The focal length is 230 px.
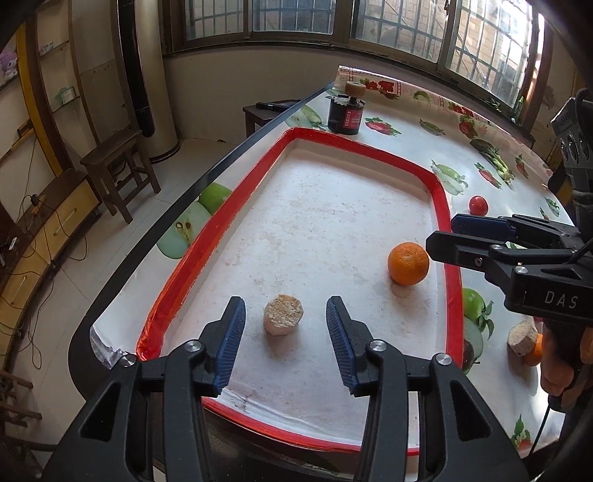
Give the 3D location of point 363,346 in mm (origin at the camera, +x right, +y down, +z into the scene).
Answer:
(30, 40, 78)

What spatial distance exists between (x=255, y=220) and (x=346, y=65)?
4.473 feet

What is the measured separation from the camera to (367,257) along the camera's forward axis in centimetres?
19.2

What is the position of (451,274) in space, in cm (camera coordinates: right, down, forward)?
(14.8, 2.7, 16.3)

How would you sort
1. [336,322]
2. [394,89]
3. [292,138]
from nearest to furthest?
[336,322], [292,138], [394,89]

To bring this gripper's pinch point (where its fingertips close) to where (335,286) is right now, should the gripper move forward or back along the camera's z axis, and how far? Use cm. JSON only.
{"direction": "forward", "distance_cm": 4.3}

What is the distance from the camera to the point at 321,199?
0.232 m

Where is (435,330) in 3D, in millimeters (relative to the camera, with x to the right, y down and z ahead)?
(126, 73, 151)

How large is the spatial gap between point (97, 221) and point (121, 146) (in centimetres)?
59.5

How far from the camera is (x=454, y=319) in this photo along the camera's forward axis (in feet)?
0.443

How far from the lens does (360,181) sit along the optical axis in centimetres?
25.7

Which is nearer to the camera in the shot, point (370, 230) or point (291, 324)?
point (291, 324)

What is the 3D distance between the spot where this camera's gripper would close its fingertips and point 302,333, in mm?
36

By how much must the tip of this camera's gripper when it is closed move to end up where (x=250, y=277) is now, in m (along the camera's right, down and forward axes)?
(-0.026, -0.008, 0.043)

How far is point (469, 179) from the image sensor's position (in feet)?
1.010

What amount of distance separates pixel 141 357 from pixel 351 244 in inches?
7.30

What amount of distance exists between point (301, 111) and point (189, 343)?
379mm

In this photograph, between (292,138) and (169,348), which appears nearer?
(169,348)

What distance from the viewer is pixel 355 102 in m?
0.317

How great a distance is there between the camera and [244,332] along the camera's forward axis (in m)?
0.148

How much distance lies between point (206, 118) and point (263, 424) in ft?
6.643

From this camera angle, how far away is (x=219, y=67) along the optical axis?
1.243 meters

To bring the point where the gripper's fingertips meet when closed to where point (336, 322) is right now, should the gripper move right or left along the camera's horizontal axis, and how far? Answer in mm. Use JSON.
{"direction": "right", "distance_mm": 24}

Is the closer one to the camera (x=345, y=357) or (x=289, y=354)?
(x=345, y=357)

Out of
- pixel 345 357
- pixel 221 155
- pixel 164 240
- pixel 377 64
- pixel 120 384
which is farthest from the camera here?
pixel 221 155

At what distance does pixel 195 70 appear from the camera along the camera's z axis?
1285mm

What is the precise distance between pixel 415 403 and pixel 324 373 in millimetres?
77
